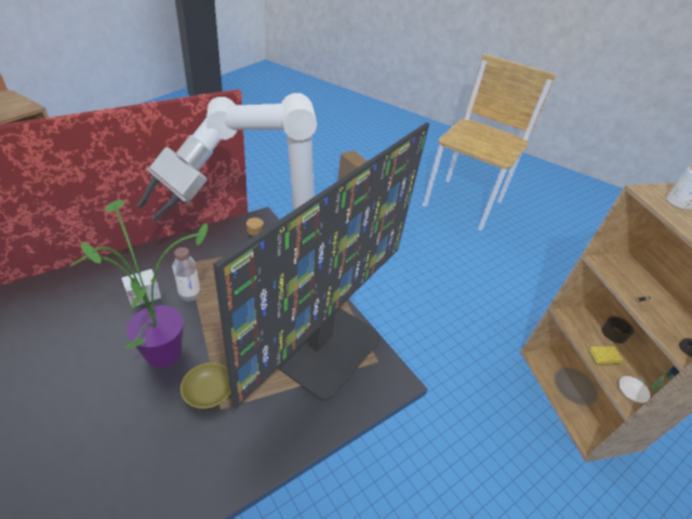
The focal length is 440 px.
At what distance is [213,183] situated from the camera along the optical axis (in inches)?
54.90

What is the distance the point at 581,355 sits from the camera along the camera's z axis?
167.5cm

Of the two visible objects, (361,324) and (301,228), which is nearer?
(301,228)

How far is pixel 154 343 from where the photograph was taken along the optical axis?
840mm

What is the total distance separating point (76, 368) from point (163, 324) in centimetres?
20.3

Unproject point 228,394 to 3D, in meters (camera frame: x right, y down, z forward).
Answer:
(-0.228, 0.262, 0.857)

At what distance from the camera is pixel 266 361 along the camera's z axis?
745 mm

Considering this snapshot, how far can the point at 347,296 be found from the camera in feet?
3.05

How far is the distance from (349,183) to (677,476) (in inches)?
73.86

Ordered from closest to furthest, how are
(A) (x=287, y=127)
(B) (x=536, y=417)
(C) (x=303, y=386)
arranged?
(A) (x=287, y=127), (C) (x=303, y=386), (B) (x=536, y=417)

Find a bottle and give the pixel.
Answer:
(186, 275)

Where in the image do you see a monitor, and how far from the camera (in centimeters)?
[315, 278], 75.0 centimeters

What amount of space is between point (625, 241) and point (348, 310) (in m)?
1.17

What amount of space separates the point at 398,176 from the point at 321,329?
349mm

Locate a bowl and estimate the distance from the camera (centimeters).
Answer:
[205,385], 88.5 centimeters

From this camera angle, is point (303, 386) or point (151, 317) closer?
point (151, 317)

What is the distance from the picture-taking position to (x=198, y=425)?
0.83 m

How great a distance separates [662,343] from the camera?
135.0 cm

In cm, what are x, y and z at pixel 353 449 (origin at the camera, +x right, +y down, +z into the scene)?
(2.6, 70.5, 163.5)

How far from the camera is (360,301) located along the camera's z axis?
2180 mm
